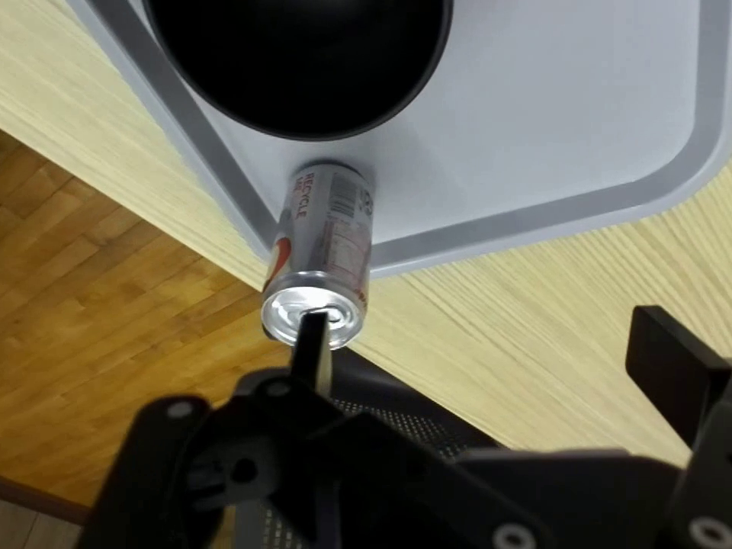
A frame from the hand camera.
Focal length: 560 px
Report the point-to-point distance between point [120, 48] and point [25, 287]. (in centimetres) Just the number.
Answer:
154.7
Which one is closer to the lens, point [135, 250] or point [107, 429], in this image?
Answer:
point [135, 250]
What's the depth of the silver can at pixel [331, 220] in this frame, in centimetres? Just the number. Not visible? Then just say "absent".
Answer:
30.6
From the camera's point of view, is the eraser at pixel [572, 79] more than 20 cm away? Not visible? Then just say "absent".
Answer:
absent
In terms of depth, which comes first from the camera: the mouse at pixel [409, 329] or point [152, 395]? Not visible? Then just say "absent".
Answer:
absent
